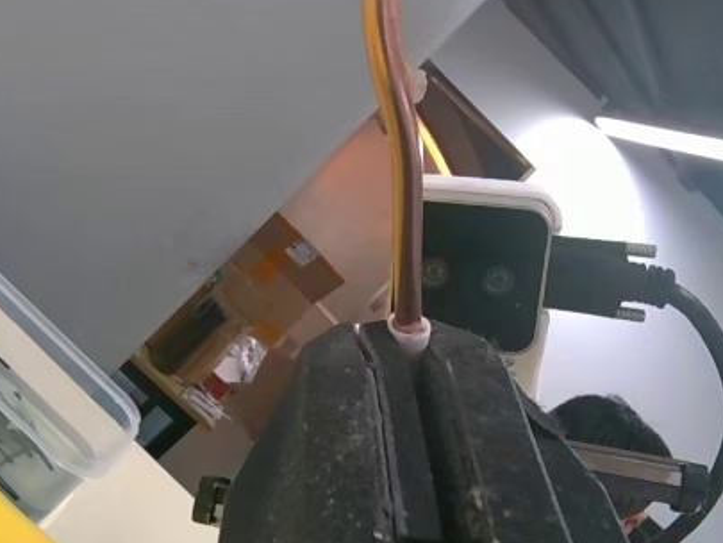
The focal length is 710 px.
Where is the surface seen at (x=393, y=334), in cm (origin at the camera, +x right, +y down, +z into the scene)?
(0.4, 0.7, 8.3)

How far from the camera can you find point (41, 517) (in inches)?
15.70

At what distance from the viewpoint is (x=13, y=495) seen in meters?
0.40

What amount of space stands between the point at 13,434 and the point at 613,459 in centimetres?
34.6

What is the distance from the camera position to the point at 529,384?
19.9 cm

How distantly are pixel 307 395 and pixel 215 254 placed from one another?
0.80 metres

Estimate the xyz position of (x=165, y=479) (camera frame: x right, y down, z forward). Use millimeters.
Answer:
(-166, 176, 583)

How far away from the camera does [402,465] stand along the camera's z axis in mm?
65

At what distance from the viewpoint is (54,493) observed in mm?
411

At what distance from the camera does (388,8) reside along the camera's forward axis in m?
0.07

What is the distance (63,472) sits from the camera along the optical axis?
40.9 cm

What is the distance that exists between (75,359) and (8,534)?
0.589 feet

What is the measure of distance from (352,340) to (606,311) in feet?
0.42

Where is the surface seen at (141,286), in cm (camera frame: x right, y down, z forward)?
(-26.6, 1.8, 84.1)

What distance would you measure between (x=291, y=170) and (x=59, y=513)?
1.623 feet

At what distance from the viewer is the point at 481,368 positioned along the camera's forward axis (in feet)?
0.25

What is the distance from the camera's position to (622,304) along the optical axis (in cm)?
19.3
